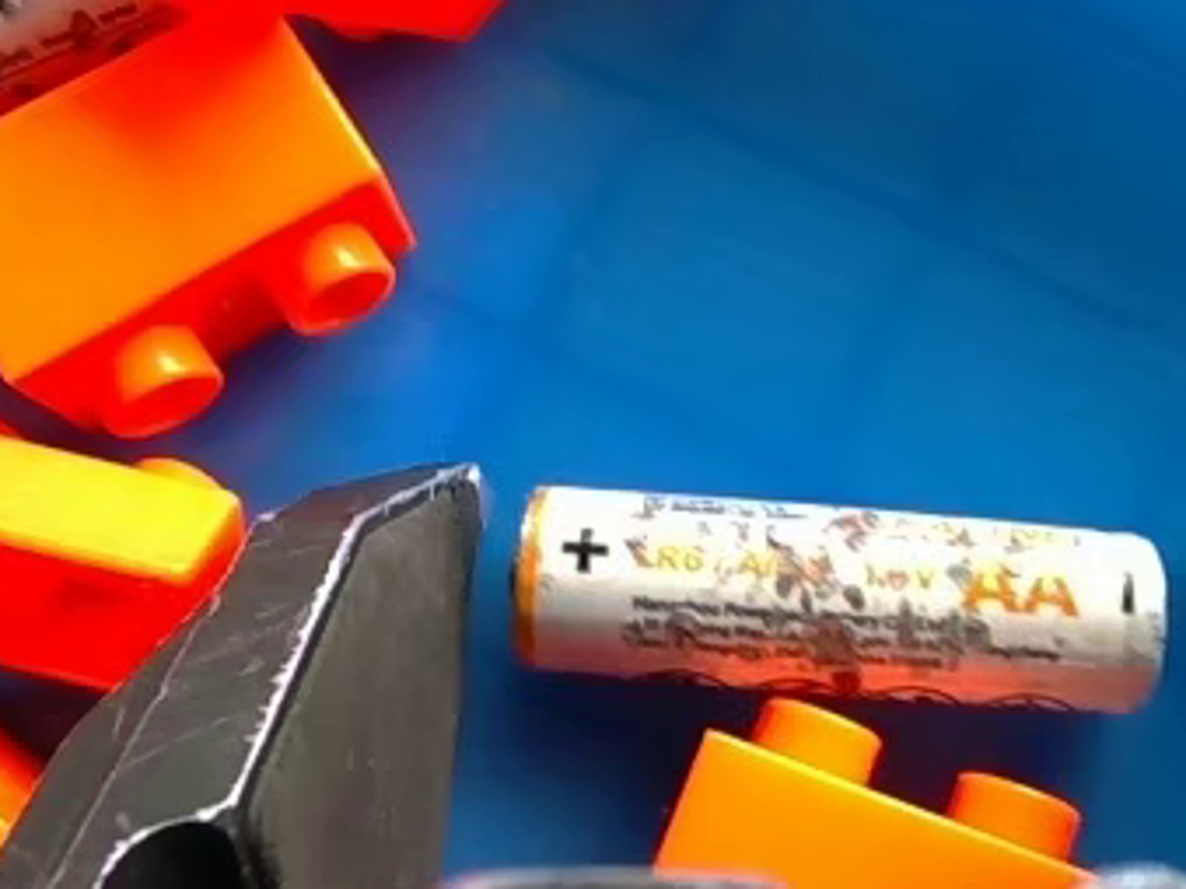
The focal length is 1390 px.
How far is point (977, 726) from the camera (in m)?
0.114
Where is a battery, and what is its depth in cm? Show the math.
Pixel: (792, 596)
Opposite edges: (515, 577), (1164, 627)
Span in pixels = √((1164 - 515)² + (627 - 577)²) = 651 px
Actual span ≈ 4.9 cm
Depth = focal length · actual span / span in pixels = 1390 · 4.9 / 651 = 10.5 cm
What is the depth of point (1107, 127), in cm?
12.7
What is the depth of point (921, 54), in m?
0.129
